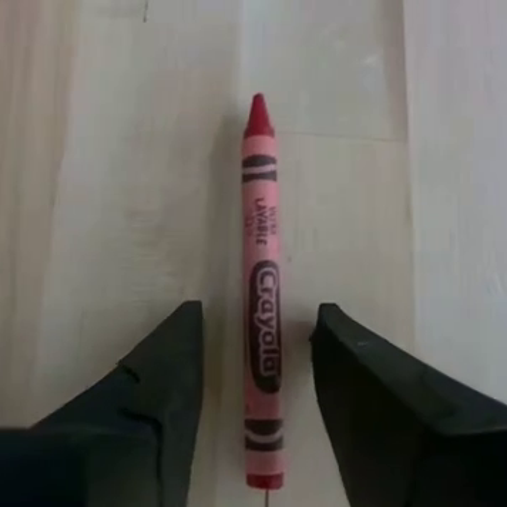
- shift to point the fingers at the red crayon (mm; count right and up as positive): (-3, 42)
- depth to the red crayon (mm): 96
